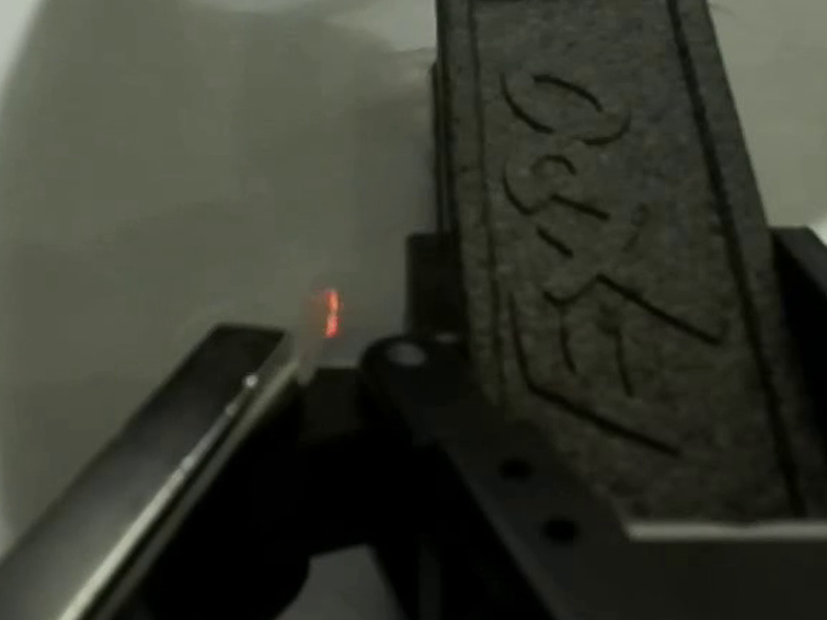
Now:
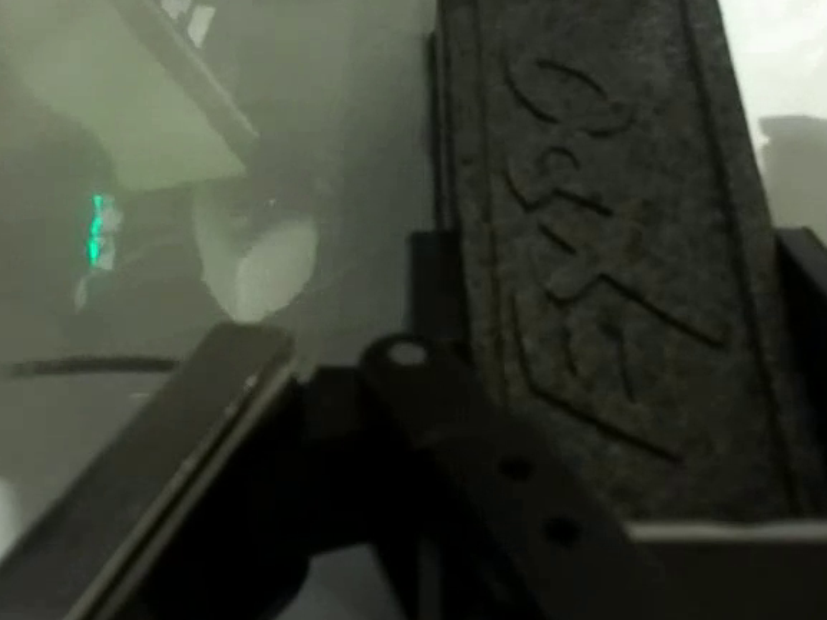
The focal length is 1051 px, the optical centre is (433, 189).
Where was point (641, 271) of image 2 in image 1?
moved
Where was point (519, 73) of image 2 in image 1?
moved
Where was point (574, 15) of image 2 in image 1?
moved
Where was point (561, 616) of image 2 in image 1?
on the gripper
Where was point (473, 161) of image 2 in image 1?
moved
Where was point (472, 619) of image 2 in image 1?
on the gripper
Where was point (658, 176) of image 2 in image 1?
moved
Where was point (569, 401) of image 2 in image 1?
moved
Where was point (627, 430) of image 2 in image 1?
moved
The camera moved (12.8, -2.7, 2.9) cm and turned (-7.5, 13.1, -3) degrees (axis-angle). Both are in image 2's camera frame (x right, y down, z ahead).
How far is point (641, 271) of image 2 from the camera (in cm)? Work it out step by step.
Same point in image 1: it moved, so can't triangulate
Depth ≈ 15.3 cm
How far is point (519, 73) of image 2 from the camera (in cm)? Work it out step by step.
Same point in image 1: it moved, so can't triangulate
Depth ≈ 17.3 cm
